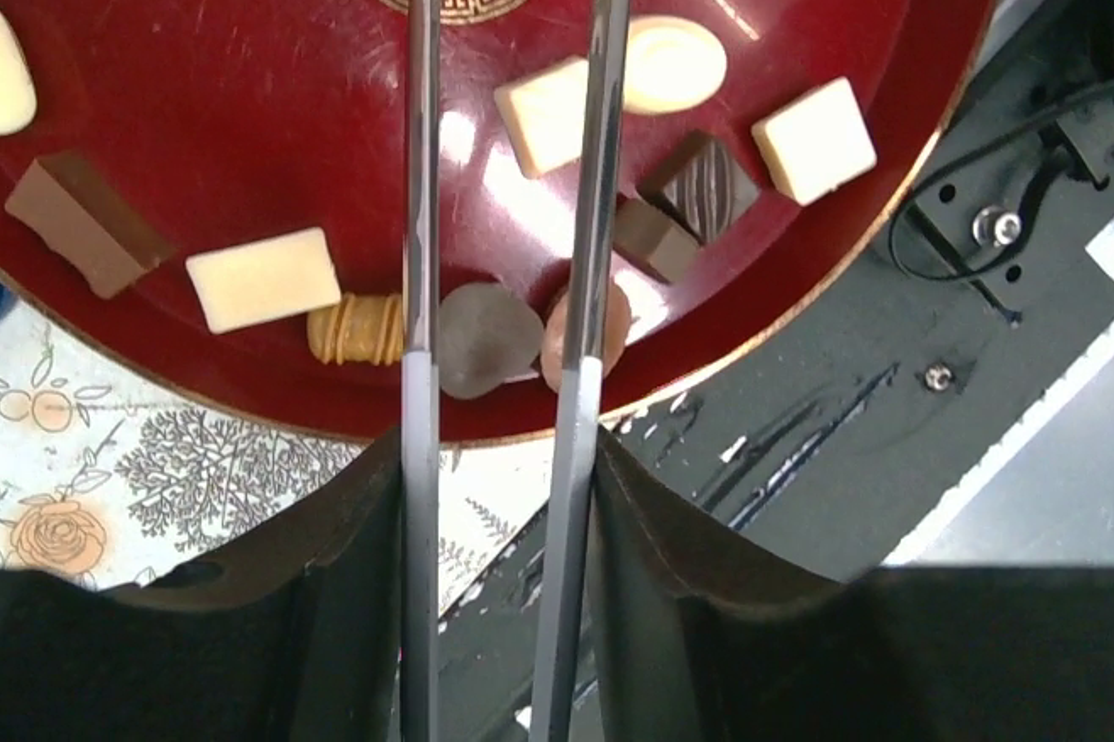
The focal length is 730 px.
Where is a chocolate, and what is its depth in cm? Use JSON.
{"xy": [66, 204], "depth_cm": 17.8}
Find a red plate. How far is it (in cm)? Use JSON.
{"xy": [215, 48], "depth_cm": 19.2}
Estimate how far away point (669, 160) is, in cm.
21.4
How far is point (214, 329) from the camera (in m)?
0.195
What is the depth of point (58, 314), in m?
0.180
